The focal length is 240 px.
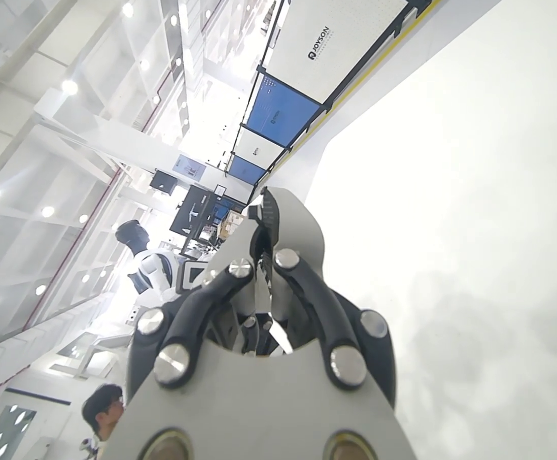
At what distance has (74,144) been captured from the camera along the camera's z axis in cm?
376.3

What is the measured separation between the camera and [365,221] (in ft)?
1.306

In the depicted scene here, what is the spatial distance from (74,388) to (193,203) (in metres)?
4.588

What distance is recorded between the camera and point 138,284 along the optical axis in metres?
1.705

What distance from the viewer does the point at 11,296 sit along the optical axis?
4.059m

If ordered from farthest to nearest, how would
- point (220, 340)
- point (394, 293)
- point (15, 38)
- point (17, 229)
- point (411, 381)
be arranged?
1. point (17, 229)
2. point (15, 38)
3. point (394, 293)
4. point (411, 381)
5. point (220, 340)

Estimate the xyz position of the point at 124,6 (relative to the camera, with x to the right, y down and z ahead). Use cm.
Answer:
(-245.8, -357.8, 320.3)

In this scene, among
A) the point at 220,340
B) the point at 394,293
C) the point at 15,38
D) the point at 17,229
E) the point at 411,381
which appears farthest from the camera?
the point at 17,229

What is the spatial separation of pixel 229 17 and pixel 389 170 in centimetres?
684.9

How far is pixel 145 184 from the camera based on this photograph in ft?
17.875

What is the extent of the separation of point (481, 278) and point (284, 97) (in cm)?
325.1

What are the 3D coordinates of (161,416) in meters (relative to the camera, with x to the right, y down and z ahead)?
(-0.027, 0.043, 0.056)

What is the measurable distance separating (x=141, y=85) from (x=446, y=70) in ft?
19.016

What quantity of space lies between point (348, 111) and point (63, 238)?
5.991 meters

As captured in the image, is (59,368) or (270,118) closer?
(270,118)

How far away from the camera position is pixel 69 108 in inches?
119.81

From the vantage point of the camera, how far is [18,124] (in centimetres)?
258.1

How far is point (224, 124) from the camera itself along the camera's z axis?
5.410 meters

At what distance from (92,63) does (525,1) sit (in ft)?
16.665

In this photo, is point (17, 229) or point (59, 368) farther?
point (59, 368)

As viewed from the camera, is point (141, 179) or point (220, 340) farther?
point (141, 179)

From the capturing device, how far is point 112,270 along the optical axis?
19.388 ft

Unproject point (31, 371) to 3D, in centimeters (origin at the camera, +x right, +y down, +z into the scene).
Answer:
(-495.7, 283.6, 456.4)
